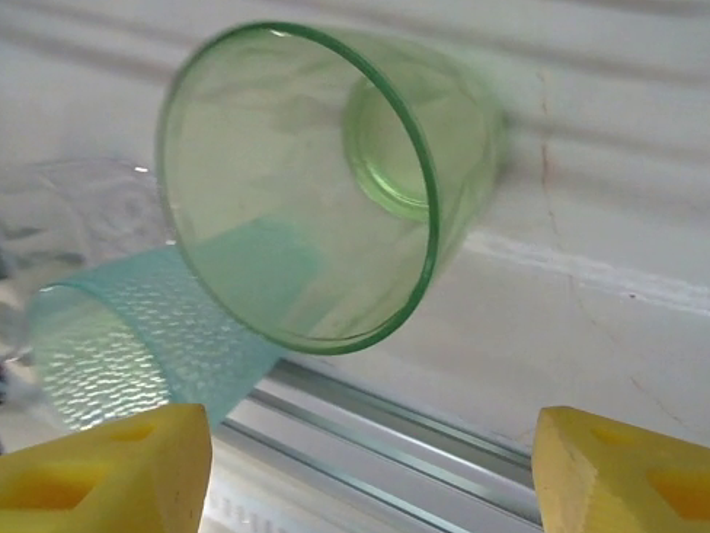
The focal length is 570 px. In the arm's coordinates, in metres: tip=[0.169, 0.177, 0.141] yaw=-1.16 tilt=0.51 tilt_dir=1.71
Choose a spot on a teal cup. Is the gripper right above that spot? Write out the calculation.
Teal cup: at (134, 338)
Spot straight below the gripper: (545, 219)
Offset right in the picture: about -0.114 m
Offset up in the picture: about -0.036 m
Picture right, in the arm's axes = (cos(yaw), sin(yaw)) = (cos(-1.16), sin(-1.16)) = (0.399, -0.917)
Picture up, in the arm's axes = (-sin(yaw), cos(yaw)) = (0.917, 0.399)
Move = offset right * picture right + offset up * picture up = -0.114 * (0.399, -0.917) + (-0.036) * (0.917, 0.399) = (-0.078, 0.090) m
Target = tip + move = (0.169, 0.177) + (-0.078, 0.090) = (0.091, 0.267) m
Length of the move = sqrt((-0.078)^2 + 0.090^2) = 0.119 m
Lined up (within 0.02 m)? 0.119 >= 0.02, so no
